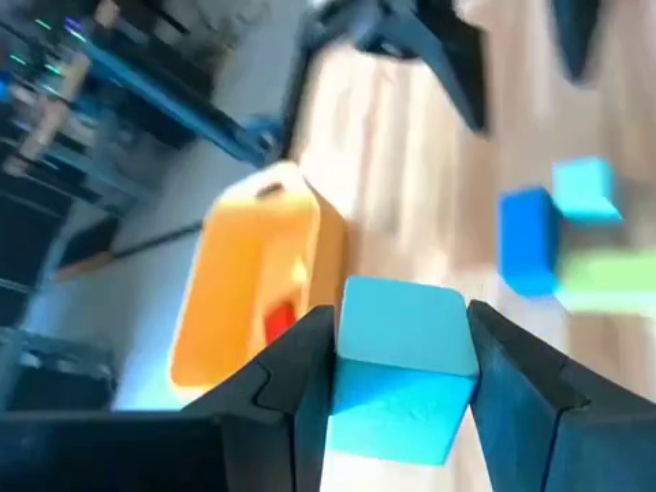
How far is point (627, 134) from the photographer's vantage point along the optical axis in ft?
0.920

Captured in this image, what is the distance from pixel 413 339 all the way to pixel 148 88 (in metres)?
1.987

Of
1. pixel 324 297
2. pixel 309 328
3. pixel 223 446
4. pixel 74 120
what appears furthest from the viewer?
pixel 74 120

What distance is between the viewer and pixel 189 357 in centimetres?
42.0

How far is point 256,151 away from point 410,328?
1.889 ft

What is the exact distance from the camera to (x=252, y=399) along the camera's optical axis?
6.2cm

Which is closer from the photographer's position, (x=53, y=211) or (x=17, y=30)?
(x=17, y=30)

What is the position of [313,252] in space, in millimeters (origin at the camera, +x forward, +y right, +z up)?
(387, -12, -5)

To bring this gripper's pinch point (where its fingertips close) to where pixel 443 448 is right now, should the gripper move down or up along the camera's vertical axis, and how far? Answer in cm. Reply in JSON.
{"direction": "down", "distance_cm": 2.4}

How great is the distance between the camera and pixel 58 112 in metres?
3.488

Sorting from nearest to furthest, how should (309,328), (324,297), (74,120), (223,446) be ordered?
(223,446) → (309,328) → (324,297) → (74,120)

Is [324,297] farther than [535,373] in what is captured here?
Yes

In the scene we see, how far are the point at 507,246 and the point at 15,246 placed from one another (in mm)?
5051

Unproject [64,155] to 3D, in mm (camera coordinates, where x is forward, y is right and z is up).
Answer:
(3639, -2075, 719)

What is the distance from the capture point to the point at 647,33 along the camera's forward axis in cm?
29.9

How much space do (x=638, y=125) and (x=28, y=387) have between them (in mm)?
3173

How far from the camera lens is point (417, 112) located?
442mm

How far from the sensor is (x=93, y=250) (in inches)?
161.41

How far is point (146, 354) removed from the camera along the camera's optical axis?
2683mm

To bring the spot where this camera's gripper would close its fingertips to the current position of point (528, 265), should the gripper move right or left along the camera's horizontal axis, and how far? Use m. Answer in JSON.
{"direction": "right", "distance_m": 0.105}

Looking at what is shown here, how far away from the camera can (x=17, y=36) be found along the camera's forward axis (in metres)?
3.777

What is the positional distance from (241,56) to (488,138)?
3539 mm

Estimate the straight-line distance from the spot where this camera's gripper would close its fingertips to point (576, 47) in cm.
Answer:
15.2

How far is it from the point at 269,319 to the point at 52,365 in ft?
9.728

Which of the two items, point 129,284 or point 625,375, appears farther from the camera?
point 129,284

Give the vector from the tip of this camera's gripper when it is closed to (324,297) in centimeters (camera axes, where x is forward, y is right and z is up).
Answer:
(27.9, -2.0, -2.5)

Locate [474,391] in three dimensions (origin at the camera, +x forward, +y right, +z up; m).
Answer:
(0.087, 0.030, -0.029)
